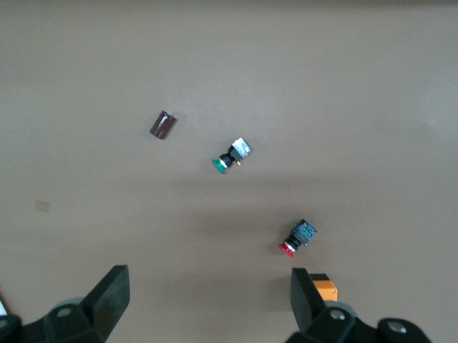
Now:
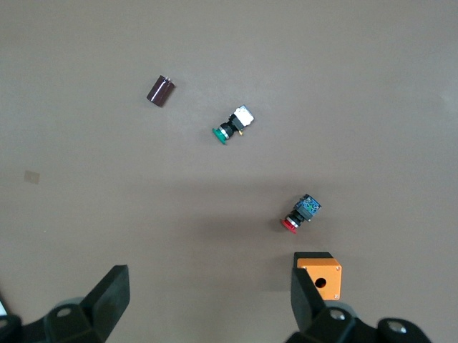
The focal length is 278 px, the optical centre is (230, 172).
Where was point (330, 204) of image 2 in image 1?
[325, 228]
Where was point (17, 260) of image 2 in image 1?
[28, 284]
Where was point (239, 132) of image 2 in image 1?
[237, 162]
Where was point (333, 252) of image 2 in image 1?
[329, 274]
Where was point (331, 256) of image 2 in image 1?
[328, 278]
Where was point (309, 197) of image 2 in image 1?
[305, 223]
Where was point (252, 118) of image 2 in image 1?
[249, 149]
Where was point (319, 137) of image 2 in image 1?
[314, 165]
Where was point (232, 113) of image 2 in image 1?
[231, 145]
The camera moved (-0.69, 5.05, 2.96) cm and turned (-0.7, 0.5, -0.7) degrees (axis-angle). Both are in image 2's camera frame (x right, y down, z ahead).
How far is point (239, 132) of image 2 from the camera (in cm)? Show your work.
In image 1: (237, 162)
Lens distortion: small
Without the rotation = (237, 162) rotated by (0.7, -0.5, 0.7) degrees = (235, 159)
Parallax in y = 159 - 132 = 27 px
Pixels from centre = 159 - 172 = -13 px
Depth = (focal length × move down - pixels from centre × move ahead) / parallax = (278 × 5.05 - (-13) × 2.96) / 27 = (1403.9 - (-38.48)) / 27 = 1442.38 / 27 = 53.4 cm
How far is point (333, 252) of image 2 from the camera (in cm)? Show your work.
In image 1: (329, 274)
Lens distortion: small
Without the rotation = (329, 274) rotated by (0.7, -0.5, 0.7) degrees = (325, 271)
Parallax in y = 271 - 252 = 19 px
Pixels from centre = 271 - 172 = 99 px
Depth = (focal length × move down - pixels from centre × move ahead) / parallax = (278 × 5.05 - 99 × 2.96) / 19 = (1403.9 - 293.04) / 19 = 1110.86 / 19 = 58.5 cm
